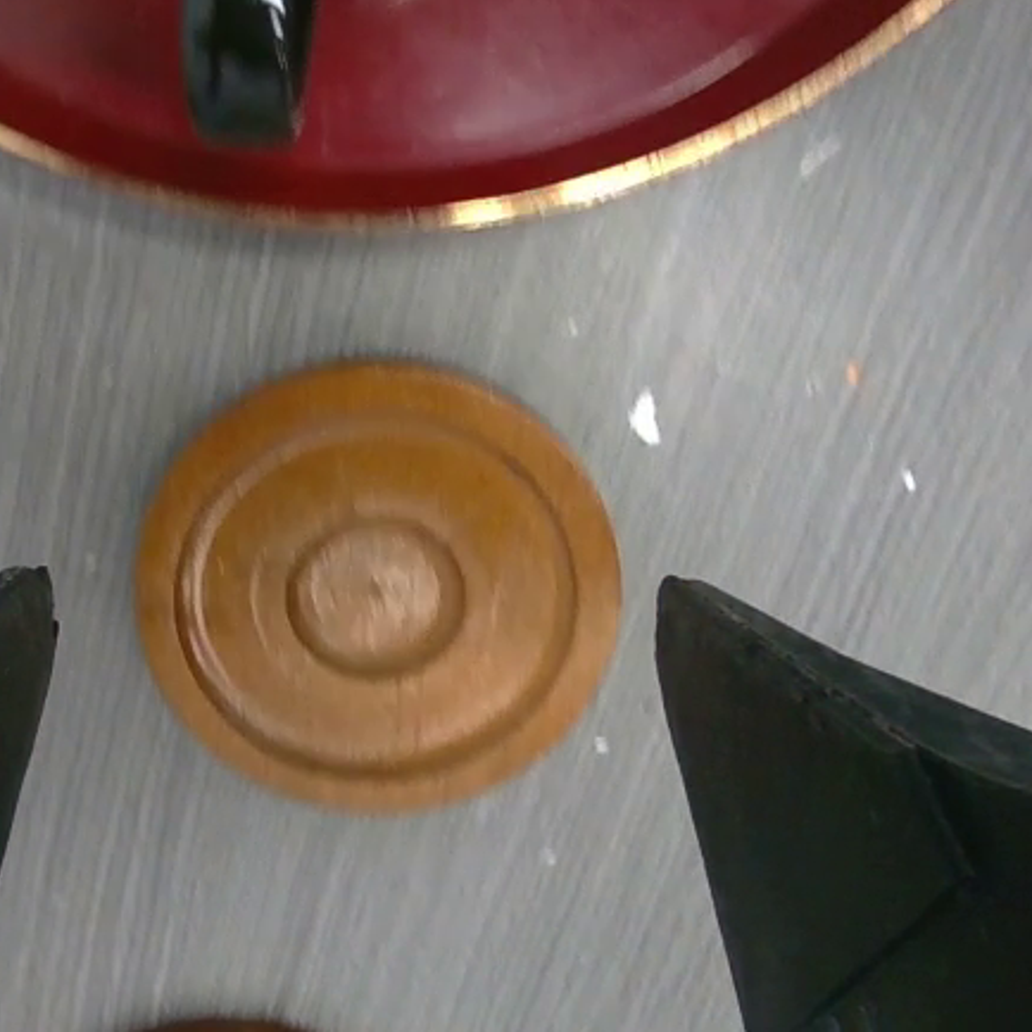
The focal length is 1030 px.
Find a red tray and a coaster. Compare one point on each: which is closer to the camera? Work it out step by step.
Red tray: pixel (574, 34), depth ≈ 20.5 cm
Coaster: pixel (379, 562), depth ≈ 23.2 cm
Compare the depths: 20.5 < 23.2
Closer: red tray
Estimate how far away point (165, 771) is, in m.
0.256
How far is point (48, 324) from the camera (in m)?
0.224
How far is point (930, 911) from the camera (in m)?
0.077
